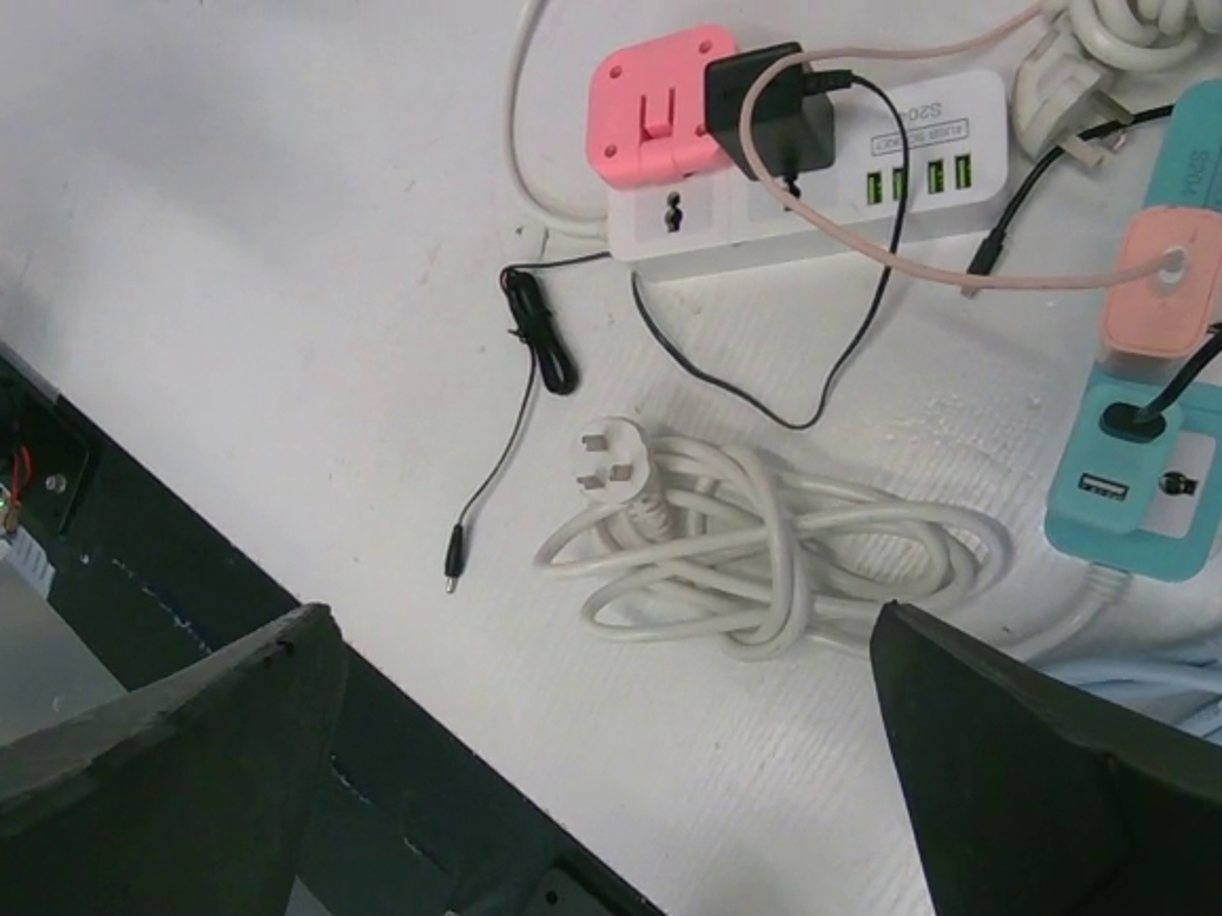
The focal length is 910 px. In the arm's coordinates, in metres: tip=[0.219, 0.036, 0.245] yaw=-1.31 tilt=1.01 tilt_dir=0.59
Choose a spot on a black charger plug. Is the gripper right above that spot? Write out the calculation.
Black charger plug: pixel (771, 108)
Where the gripper would land: (888, 586)
Gap right in the image: about -0.021 m
Gap up in the image: about 0.160 m
Image right, in the arm's axes = (cos(yaw), sin(yaw)) = (cos(-1.31), sin(-1.31)) = (0.258, -0.966)
Image up, in the arm's axes = (-sin(yaw), cos(yaw)) = (0.966, 0.258)
Move = gap right * image right + gap up * image up = -0.021 * (0.258, -0.966) + 0.160 * (0.966, 0.258) = (0.149, 0.062) m
Target = tip + move = (0.219, 0.036) + (0.149, 0.062) = (0.368, 0.098) m
Distance to move = sqrt(0.149^2 + 0.062^2) = 0.161 m
Lined up (within 0.02 m)? 0.161 >= 0.02, so no
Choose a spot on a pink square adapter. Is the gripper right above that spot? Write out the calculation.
Pink square adapter: pixel (661, 106)
Where the gripper would land: (888, 586)
Gap right in the image: about -0.076 m
Gap up in the image: about 0.189 m
Image right, in the arm's axes = (cos(yaw), sin(yaw)) = (cos(-1.31), sin(-1.31)) = (0.258, -0.966)
Image up, in the arm's axes = (-sin(yaw), cos(yaw)) = (0.966, 0.258)
Move = gap right * image right + gap up * image up = -0.076 * (0.258, -0.966) + 0.189 * (0.966, 0.258) = (0.163, 0.122) m
Target = tip + move = (0.219, 0.036) + (0.163, 0.122) = (0.382, 0.158) m
Distance to move = sqrt(0.163^2 + 0.122^2) = 0.204 m
Lined up (within 0.02 m)? 0.204 >= 0.02, so no
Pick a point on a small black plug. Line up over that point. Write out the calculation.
Small black plug: pixel (1130, 416)
Where the gripper would land: (888, 586)
Gap right in the image: about 0.081 m
Gap up in the image: about 0.048 m
Image right, in the arm's axes = (cos(yaw), sin(yaw)) = (cos(-1.31), sin(-1.31)) = (0.258, -0.966)
Image up, in the arm's axes = (-sin(yaw), cos(yaw)) = (0.966, 0.258)
Move = gap right * image right + gap up * image up = 0.081 * (0.258, -0.966) + 0.048 * (0.966, 0.258) = (0.067, -0.066) m
Target = tip + move = (0.219, 0.036) + (0.067, -0.066) = (0.286, -0.030) m
Distance to move = sqrt(0.067^2 + (-0.066)^2) = 0.094 m
Lined up to begin with (within 0.02 m)? 0.094 >= 0.02, so no
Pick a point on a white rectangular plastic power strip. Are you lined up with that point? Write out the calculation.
White rectangular plastic power strip: pixel (938, 127)
Where the gripper would land: (888, 586)
Gap right in the image: about 0.026 m
Gap up in the image: about 0.165 m
Image right, in the arm's axes = (cos(yaw), sin(yaw)) = (cos(-1.31), sin(-1.31)) = (0.258, -0.966)
Image up, in the arm's axes = (-sin(yaw), cos(yaw)) = (0.966, 0.258)
Move = gap right * image right + gap up * image up = 0.026 * (0.258, -0.966) + 0.165 * (0.966, 0.258) = (0.166, 0.017) m
Target = tip + move = (0.219, 0.036) + (0.166, 0.017) = (0.385, 0.053) m
Distance to move = sqrt(0.166^2 + 0.017^2) = 0.167 m
Lined up (within 0.02 m)? 0.167 >= 0.02, so no
